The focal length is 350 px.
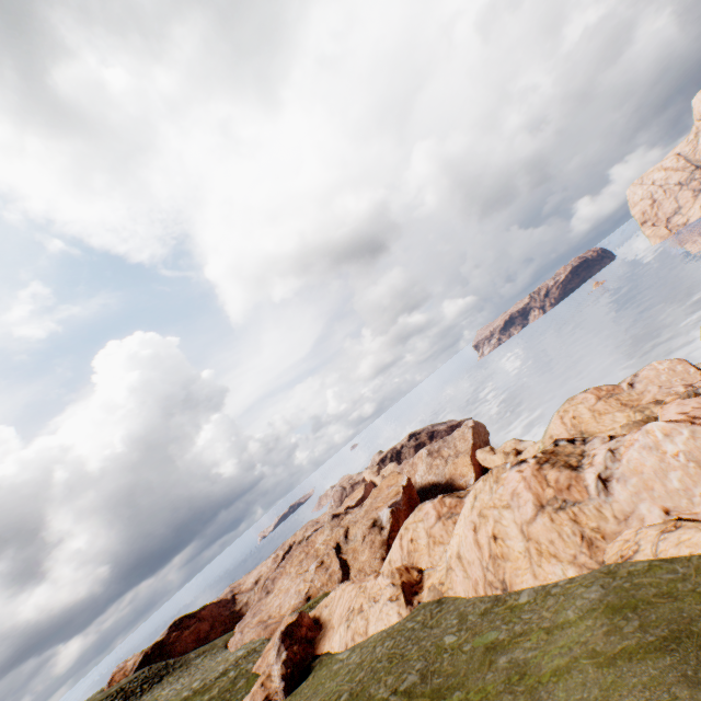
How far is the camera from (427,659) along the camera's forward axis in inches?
708

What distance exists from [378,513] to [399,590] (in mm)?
27492

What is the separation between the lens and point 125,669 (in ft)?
196

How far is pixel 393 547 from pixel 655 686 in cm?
3103

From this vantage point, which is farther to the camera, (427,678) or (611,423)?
(611,423)

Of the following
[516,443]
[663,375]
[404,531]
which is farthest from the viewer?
[516,443]

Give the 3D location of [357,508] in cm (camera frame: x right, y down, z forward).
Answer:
(151, 3361, 7444)

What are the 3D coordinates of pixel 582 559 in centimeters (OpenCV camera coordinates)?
(1243, 1120, 1881)

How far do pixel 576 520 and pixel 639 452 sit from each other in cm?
519

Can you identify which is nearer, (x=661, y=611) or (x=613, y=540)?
(x=661, y=611)

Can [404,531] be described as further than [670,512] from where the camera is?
Yes

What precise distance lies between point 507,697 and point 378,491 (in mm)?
58585

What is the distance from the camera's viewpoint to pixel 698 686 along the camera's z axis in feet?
27.9

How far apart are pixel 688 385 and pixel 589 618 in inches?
1450

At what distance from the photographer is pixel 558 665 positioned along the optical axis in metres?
12.6

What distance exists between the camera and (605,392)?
4347 cm

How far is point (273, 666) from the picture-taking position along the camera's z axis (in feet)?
95.7

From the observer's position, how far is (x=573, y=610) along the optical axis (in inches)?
603

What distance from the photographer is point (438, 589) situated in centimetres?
2620

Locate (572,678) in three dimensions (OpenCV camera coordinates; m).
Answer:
(7.28, 10.76, 11.50)

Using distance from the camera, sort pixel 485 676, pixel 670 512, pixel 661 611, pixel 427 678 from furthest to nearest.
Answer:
pixel 670 512 > pixel 427 678 > pixel 485 676 > pixel 661 611

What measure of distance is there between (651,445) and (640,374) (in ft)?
98.0

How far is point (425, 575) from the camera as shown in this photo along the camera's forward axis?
2906 cm
